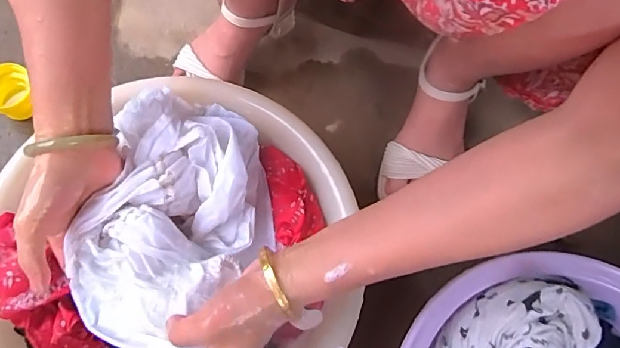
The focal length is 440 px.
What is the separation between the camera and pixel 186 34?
0.60 meters

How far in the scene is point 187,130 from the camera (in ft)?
1.23

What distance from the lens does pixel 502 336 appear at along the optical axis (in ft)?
1.31

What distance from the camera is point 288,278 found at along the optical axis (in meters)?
0.29

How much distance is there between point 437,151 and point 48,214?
0.40 metres

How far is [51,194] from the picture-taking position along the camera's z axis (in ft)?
1.00

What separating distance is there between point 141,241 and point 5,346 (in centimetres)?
15.2

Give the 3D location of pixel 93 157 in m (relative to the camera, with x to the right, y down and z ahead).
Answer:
(-0.164, -0.012, 0.322)

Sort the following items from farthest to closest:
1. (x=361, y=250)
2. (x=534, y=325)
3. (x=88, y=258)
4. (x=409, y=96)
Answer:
1. (x=409, y=96)
2. (x=534, y=325)
3. (x=88, y=258)
4. (x=361, y=250)

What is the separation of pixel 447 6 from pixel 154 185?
0.24 m

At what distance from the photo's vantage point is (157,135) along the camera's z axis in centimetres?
35.9

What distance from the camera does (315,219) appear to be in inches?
16.29

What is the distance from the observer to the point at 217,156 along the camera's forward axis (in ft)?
1.25

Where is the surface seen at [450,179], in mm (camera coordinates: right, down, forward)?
(86, 4, 283)

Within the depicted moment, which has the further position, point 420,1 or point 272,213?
point 272,213

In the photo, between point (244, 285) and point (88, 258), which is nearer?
point (244, 285)

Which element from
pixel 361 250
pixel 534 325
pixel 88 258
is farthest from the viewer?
pixel 534 325

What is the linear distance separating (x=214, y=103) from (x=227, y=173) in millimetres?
111

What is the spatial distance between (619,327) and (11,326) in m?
0.56

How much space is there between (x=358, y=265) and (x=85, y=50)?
0.24 meters

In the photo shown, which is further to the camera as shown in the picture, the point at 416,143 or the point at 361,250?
the point at 416,143

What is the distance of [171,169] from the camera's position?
351 mm

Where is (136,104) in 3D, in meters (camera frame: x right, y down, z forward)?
(-0.152, -0.061, 0.375)
